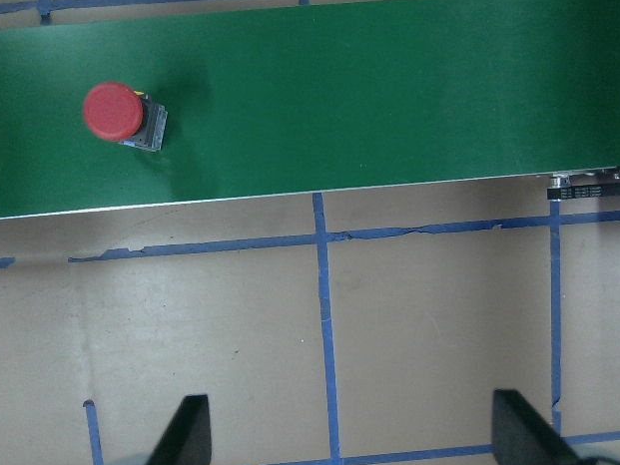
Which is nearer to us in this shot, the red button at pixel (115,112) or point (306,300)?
Of the two, the red button at pixel (115,112) and point (306,300), the one nearest the camera is the red button at pixel (115,112).
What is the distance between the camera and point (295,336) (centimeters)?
The distance between the lens and point (295,336) is 47.3 centimeters.
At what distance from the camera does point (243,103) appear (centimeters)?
The z-distance from the camera to point (243,103) is 38.0 centimeters.
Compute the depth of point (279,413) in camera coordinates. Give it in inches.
The camera sees point (279,413) at a depth of 19.0 inches.
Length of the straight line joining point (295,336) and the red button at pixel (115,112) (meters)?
Between point (295,336) and the red button at pixel (115,112), the distance is 0.272 meters.
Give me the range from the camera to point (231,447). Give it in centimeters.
Point (231,447) sits 48.4 centimeters from the camera.
